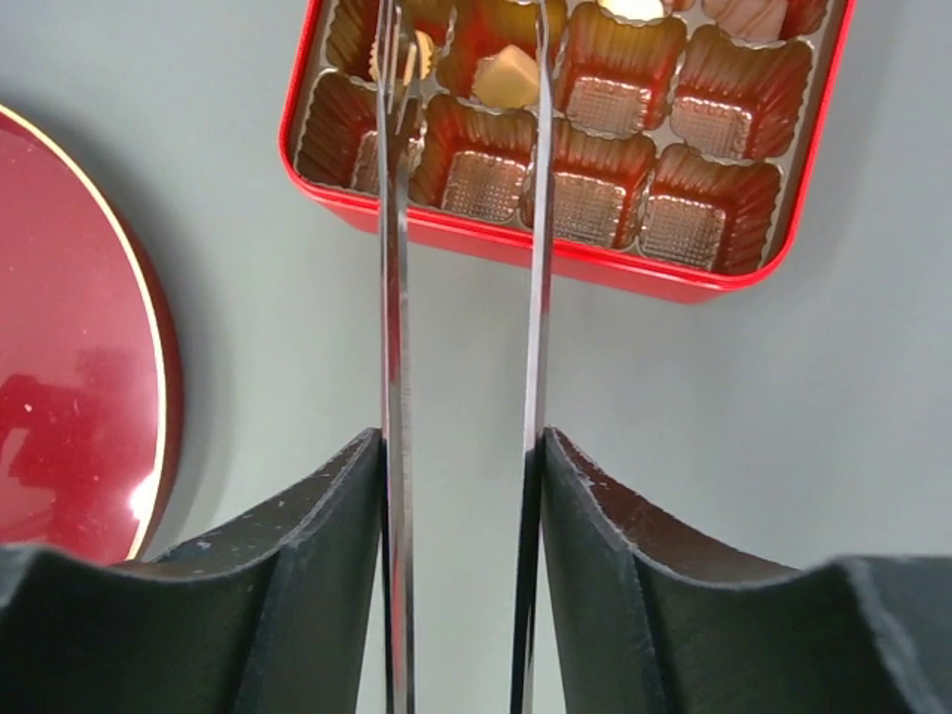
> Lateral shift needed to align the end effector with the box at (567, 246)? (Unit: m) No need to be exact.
0.04 meters right.
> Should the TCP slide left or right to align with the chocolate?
My answer: right.
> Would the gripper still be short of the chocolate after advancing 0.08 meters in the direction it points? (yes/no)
yes
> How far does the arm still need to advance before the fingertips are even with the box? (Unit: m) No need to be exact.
The box is 0.08 meters ahead.
